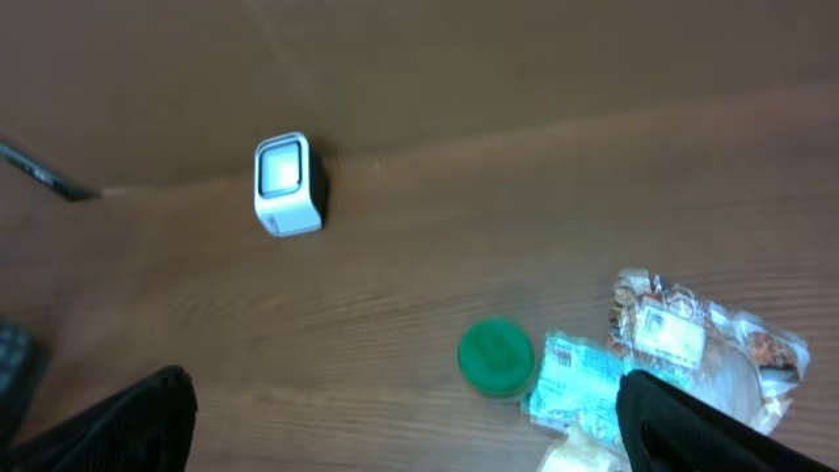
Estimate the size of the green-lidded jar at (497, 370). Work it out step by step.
True size ≈ 6.7 cm
Edge pixels: (497, 319), (497, 399)
Apparent size = 399 - 319 = 80 px
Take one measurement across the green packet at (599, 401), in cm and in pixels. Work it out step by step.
True size ≈ 6.6 cm
Edge pixels: (588, 434), (616, 358)
Apparent size = sqrt((616 - 588)^2 + (434 - 358)^2) = 81 px
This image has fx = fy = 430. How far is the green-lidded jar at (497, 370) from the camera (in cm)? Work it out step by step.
Distance = focal length * true size / apparent size = 430 * 6.7 / 80 = 36.0 cm
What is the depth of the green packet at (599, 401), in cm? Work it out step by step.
Distance = focal length * true size / apparent size = 430 * 6.6 / 81 = 35.0 cm
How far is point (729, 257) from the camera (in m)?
0.429
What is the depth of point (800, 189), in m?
0.444
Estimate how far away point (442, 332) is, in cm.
48.2
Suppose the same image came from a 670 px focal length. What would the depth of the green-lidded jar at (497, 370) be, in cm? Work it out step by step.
Distance = focal length * true size / apparent size = 670 * 6.7 / 80 = 56.1 cm
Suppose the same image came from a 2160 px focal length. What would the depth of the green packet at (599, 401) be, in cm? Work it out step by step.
Distance = focal length * true size / apparent size = 2160 * 6.6 / 81 = 176.0 cm
